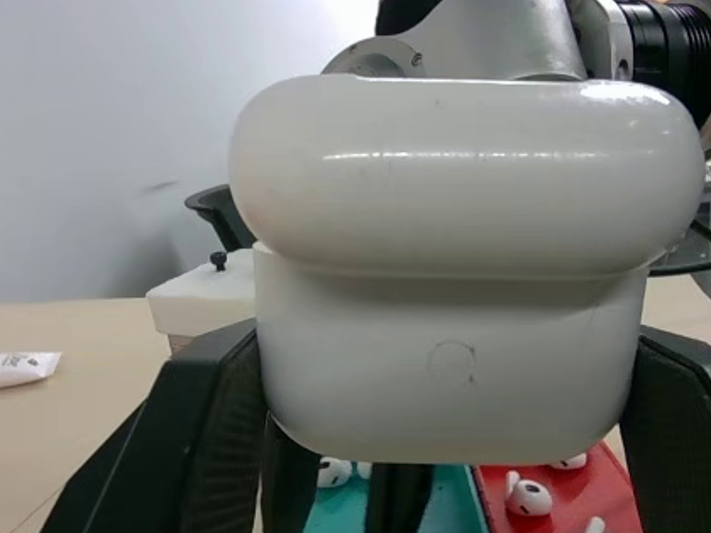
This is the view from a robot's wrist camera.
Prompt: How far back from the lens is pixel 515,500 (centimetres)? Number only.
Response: 28.1

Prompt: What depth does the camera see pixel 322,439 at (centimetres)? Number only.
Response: 8.8

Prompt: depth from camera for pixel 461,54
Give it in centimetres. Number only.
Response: 20.5

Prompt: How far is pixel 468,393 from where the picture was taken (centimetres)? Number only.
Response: 8.3

